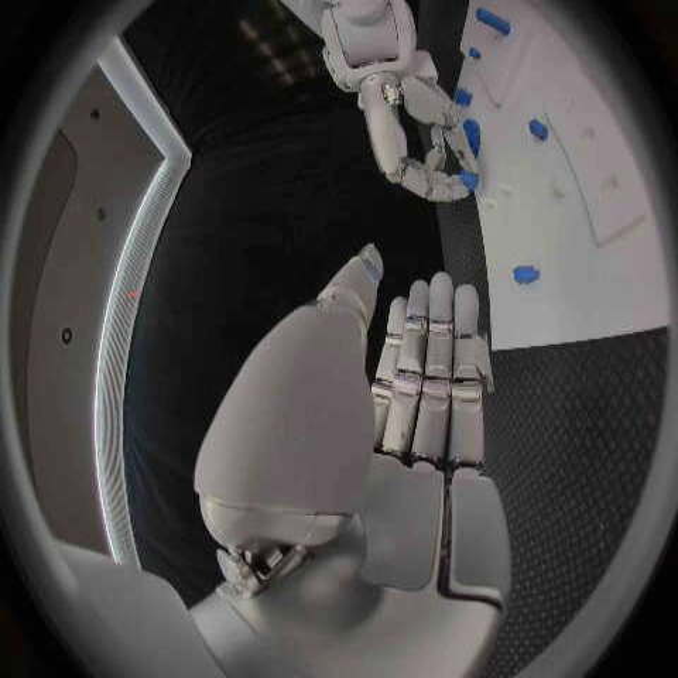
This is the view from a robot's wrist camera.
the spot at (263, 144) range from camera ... 1.083 m
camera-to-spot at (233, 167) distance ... 1.096 m
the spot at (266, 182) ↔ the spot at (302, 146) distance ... 0.312 m
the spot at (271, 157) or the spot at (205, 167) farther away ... the spot at (205, 167)
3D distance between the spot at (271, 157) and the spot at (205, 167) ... 0.814 m
